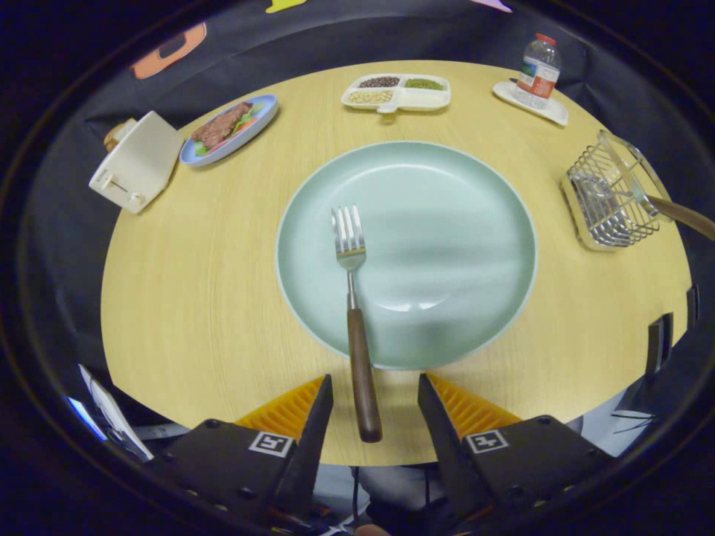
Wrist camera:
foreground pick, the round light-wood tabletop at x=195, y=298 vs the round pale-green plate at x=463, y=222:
The round pale-green plate.
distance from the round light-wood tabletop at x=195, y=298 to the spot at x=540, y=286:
0.32 metres.
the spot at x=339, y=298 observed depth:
0.17 metres.
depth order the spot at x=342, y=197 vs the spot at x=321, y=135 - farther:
The spot at x=321, y=135.
